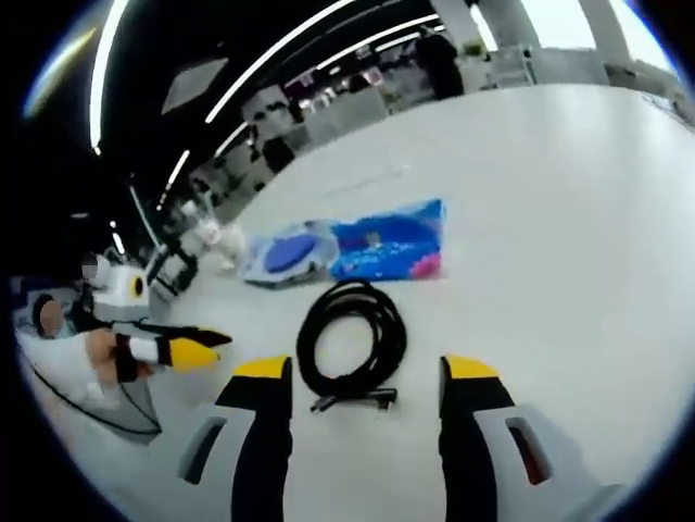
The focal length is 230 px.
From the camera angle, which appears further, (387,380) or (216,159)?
(216,159)

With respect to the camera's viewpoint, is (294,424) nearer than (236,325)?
Yes

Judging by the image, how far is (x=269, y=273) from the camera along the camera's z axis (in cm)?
33.4

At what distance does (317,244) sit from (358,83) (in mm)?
3002

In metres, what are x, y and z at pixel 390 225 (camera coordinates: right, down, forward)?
(0.033, -0.032, 0.241)

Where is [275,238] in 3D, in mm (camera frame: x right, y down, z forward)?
(-156, -31, 408)

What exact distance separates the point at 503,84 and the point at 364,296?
10.272 ft

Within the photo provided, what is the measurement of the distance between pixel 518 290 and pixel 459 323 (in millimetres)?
53

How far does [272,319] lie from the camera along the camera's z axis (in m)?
0.265

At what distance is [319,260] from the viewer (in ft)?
0.891

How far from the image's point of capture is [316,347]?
203mm

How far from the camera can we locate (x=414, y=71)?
216.0cm

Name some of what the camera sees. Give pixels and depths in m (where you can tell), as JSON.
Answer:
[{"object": "cable", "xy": [351, 337]}, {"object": "blue packet", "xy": [391, 240], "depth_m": 0.243}]

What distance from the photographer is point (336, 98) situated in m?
2.941

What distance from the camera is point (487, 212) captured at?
0.215 meters

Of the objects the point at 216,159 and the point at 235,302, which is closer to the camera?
the point at 235,302

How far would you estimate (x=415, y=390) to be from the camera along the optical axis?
0.441 feet

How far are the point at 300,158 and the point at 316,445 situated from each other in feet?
3.780
